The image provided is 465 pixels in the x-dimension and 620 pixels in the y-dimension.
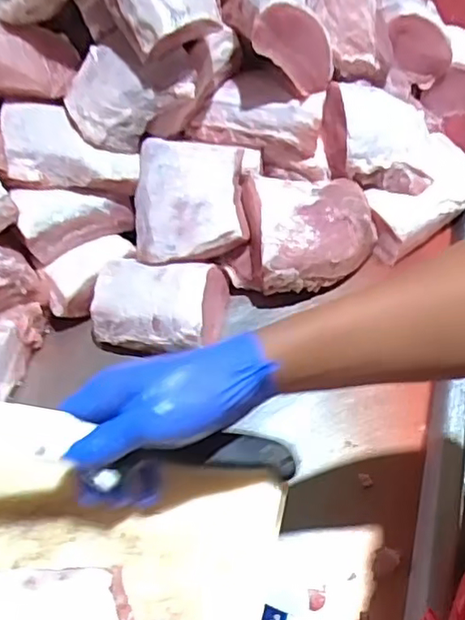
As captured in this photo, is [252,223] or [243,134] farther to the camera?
[243,134]

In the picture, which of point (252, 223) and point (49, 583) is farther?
point (252, 223)

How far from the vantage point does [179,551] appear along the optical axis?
1.330 feet

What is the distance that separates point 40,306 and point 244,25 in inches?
16.61

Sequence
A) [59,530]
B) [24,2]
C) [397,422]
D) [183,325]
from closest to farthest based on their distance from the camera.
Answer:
[59,530], [397,422], [183,325], [24,2]

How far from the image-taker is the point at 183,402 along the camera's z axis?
356mm

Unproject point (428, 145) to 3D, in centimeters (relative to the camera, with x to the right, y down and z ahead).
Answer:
(27.0, -21.2, 82.2)

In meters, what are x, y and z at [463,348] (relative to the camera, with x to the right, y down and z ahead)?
(0.154, 0.025, 0.369)

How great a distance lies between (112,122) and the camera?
810 mm

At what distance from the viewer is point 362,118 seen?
802 millimetres

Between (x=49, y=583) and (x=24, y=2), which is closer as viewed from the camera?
(x=49, y=583)

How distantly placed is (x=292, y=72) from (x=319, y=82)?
36 mm

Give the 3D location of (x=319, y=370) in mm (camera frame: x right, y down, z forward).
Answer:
(59, 41, 380)

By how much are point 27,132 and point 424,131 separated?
51.0cm

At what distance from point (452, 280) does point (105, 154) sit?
1.834ft

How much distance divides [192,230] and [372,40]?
34.7 centimetres

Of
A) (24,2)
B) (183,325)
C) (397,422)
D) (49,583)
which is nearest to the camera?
(49,583)

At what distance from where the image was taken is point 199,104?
2.839 feet

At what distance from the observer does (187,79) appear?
797mm

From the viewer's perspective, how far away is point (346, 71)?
2.782ft

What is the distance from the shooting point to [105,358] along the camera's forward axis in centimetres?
78.6

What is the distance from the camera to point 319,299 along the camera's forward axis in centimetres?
79.3

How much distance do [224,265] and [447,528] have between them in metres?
0.435
